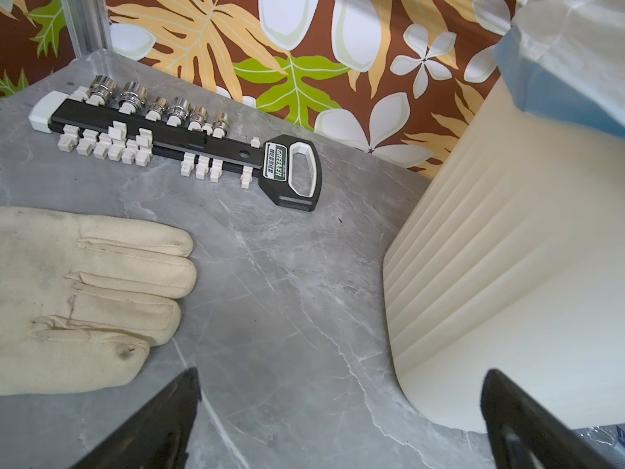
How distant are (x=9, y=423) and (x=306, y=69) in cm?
47.9

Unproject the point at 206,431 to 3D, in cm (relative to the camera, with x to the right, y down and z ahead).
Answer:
(-7.5, 13.4, 22.1)

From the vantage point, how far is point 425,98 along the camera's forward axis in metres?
0.459

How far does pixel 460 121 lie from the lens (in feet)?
1.558

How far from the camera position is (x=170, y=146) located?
1.169 ft

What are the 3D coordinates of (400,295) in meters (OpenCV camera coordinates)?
(0.090, 0.057, 0.283)

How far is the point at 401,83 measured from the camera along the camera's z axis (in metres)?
0.450

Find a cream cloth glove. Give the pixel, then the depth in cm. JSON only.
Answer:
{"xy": [54, 300], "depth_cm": 23.0}

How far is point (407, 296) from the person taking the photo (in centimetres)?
26.8

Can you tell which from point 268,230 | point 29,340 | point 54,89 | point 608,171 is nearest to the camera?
point 608,171

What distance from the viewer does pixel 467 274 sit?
191mm

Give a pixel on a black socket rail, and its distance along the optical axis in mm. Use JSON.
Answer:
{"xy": [178, 136], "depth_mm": 366}

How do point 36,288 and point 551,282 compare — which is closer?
point 551,282

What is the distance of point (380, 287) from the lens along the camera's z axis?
1.116 ft

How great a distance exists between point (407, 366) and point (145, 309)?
0.737 feet

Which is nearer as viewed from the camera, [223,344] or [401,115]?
[223,344]

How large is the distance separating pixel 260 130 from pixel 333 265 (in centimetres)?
24.1

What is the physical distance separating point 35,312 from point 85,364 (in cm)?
5.4

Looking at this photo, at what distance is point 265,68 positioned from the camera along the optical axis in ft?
1.554
